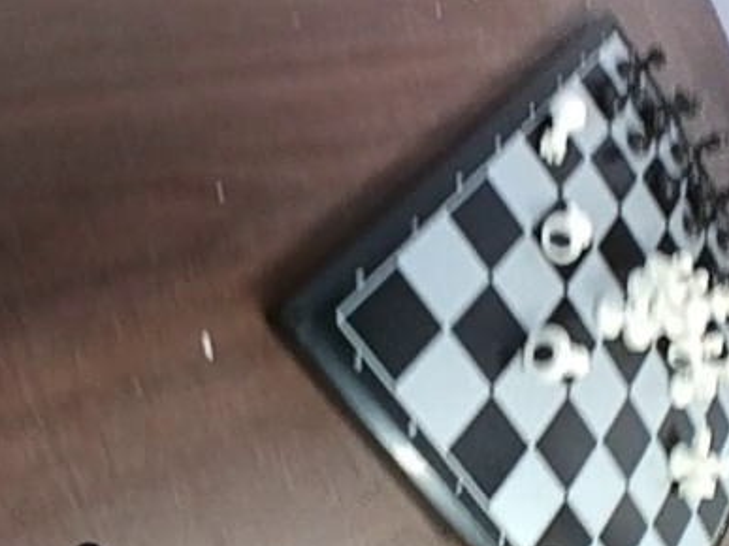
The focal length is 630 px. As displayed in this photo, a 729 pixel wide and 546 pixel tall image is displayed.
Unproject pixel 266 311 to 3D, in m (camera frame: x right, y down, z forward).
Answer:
(-0.033, 0.013, 0.215)

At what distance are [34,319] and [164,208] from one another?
0.06 metres

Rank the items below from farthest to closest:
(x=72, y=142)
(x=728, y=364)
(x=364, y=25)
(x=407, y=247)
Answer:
1. (x=728, y=364)
2. (x=364, y=25)
3. (x=407, y=247)
4. (x=72, y=142)

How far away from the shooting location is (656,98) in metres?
0.35

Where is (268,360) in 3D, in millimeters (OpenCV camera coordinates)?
(-32, 30, 213)

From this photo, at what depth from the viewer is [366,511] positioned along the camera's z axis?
221 mm

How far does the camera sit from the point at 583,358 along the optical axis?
268 mm

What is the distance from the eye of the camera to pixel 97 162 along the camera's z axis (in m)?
0.19

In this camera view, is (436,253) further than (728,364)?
No

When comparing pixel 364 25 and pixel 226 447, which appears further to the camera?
pixel 364 25

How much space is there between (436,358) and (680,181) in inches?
8.62

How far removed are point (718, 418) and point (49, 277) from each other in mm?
350

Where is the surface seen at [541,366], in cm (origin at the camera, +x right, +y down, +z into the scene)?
(7.3, 3.8, 25.2)

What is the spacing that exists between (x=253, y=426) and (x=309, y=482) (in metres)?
0.03

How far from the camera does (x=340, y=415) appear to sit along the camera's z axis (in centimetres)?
22.3

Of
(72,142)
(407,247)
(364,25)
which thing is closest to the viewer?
(72,142)

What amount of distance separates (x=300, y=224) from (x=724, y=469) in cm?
28.7

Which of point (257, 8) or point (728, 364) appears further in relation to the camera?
point (728, 364)

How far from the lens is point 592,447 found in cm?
26.4

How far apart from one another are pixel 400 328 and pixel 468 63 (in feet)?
0.47

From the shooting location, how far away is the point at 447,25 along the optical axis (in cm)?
28.8

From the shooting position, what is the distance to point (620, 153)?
1.031 ft

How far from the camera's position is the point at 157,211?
202 mm
